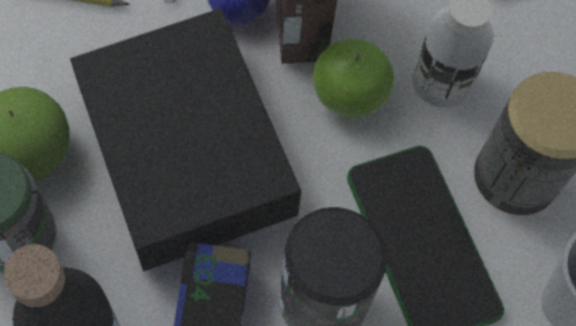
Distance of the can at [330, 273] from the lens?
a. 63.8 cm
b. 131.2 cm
a.
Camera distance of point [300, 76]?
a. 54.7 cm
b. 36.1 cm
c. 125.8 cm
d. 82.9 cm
d.
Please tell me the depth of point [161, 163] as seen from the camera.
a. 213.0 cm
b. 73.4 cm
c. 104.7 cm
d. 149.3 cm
b.
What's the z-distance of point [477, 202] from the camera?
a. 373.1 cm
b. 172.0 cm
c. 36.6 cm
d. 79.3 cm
d.
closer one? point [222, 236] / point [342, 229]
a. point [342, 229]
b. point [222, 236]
a.
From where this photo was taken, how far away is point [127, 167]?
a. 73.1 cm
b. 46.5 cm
a.
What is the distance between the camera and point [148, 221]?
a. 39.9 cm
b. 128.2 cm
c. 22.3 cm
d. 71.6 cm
d.
